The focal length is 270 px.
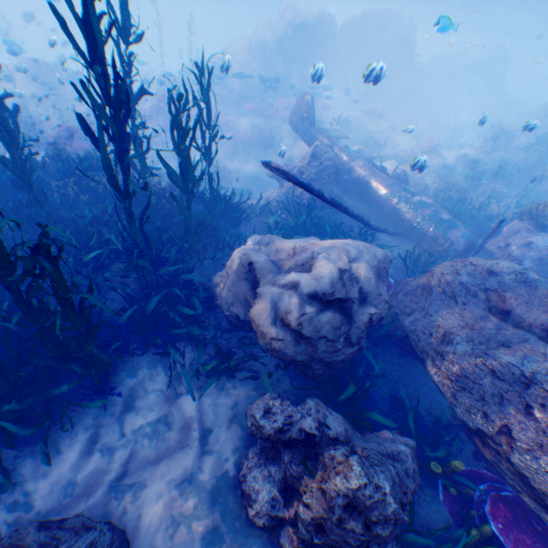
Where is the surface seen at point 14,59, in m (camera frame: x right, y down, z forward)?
(-59.01, -48.71, 62.22)

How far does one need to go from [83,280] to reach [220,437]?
3.71 m

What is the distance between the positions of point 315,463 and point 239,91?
25.5 metres

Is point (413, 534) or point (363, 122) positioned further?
point (363, 122)

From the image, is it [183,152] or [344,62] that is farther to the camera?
[344,62]

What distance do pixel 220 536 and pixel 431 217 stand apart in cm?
961

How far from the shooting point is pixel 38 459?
12.3 ft

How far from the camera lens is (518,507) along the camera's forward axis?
363cm

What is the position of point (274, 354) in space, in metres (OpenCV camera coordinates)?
(0.01, 1.25, 4.27)

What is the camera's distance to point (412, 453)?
3559 millimetres

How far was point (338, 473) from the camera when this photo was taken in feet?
8.93

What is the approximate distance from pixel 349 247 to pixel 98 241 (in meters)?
5.57

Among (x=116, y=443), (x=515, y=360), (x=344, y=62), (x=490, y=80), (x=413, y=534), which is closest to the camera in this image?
(x=413, y=534)

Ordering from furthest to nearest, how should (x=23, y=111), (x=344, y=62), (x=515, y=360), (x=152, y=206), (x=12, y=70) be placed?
(x=344, y=62), (x=12, y=70), (x=23, y=111), (x=152, y=206), (x=515, y=360)

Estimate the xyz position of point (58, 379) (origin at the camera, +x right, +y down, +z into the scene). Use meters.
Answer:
(-3.47, 1.70, 4.41)

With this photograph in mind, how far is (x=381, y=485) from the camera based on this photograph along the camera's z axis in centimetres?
258

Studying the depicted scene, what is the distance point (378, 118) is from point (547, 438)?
25.6 metres

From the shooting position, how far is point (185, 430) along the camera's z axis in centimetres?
455

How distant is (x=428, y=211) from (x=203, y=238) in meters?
7.41

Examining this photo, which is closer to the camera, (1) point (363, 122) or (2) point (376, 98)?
(1) point (363, 122)

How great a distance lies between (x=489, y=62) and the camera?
3494cm

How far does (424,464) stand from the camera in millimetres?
4105

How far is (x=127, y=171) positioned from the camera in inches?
172
